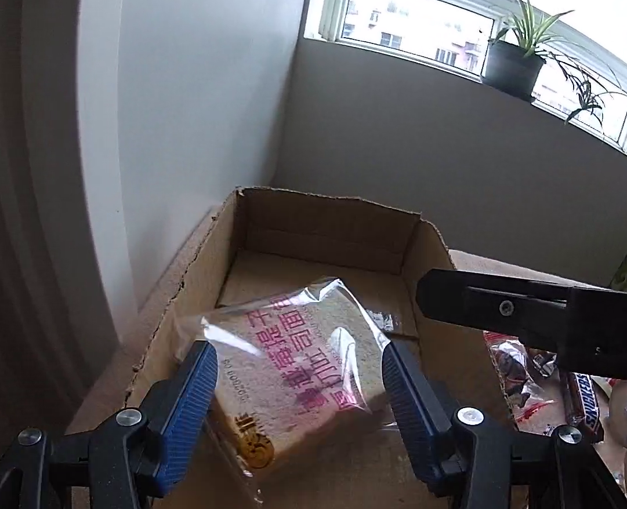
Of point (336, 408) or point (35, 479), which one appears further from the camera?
point (336, 408)

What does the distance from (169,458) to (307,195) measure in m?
0.25

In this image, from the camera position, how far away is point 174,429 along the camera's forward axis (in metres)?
0.07

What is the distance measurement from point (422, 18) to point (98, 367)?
1.58 m

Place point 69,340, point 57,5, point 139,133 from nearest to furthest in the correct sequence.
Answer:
point 57,5
point 139,133
point 69,340

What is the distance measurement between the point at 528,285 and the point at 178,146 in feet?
0.85

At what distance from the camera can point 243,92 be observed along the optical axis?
0.41m

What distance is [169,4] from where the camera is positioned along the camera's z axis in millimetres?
173

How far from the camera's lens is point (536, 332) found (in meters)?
0.08

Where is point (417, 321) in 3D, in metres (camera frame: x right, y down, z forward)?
(0.082, 0.052, 0.269)

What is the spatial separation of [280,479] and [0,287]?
0.803 feet

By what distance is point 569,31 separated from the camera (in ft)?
3.49

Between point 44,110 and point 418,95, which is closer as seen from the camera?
point 44,110

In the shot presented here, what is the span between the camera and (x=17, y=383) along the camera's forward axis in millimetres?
229

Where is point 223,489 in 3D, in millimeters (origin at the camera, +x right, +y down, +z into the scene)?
(-43, 114, 142)

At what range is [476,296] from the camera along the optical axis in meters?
0.10

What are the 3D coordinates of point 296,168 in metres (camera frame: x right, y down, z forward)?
(-0.038, -0.200, 0.811)

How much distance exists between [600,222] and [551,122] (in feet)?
1.18

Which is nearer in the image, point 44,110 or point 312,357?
point 44,110

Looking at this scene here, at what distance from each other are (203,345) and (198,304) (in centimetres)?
10.7

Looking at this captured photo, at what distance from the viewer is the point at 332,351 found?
177 mm

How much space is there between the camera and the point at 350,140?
2.500 feet

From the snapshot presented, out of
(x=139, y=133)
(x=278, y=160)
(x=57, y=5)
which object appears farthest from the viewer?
(x=278, y=160)
